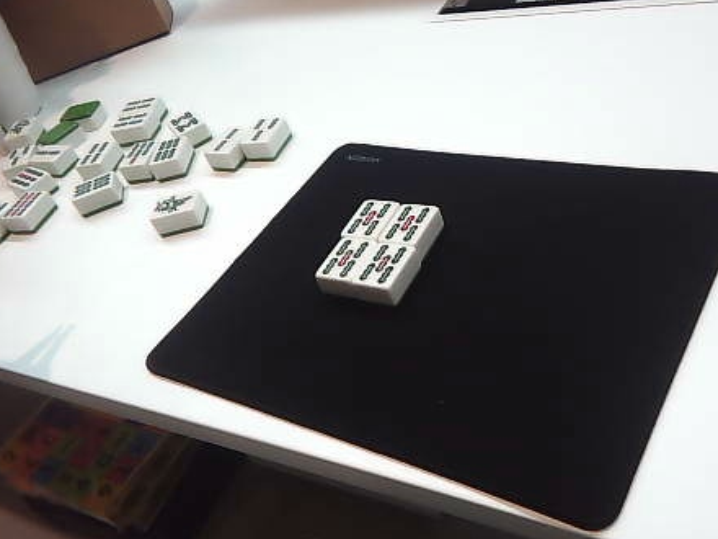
**Question:** Is it the case that point column 638, row 120 lies farther from the camera than point column 392, row 520?
**Answer:** Nope.

**Question:** Q: distance between point column 139, row 461 and point column 77, row 159? Round it.
**Answer:** Approximately 59 cm.

**Question:** Tell me which of point column 508, row 203 and point column 139, row 461 is more distant from the lens.
**Answer:** Point column 139, row 461 sits farther back.

**Question:** Distance from point column 392, row 520 to point column 511, row 332? Round it.
**Answer:** Roughly 88 cm.

